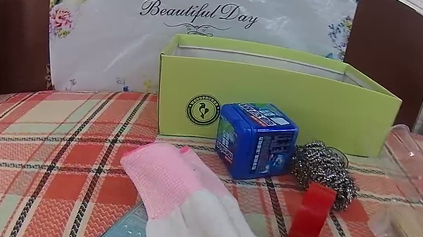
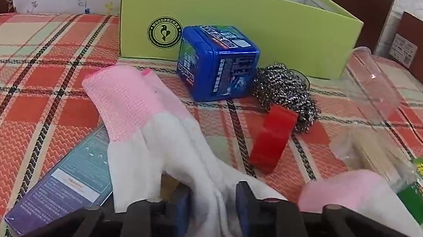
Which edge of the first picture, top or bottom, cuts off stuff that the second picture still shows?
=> Bottom.
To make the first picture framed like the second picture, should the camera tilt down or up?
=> Down.
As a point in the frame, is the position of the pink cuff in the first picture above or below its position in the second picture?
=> Below.
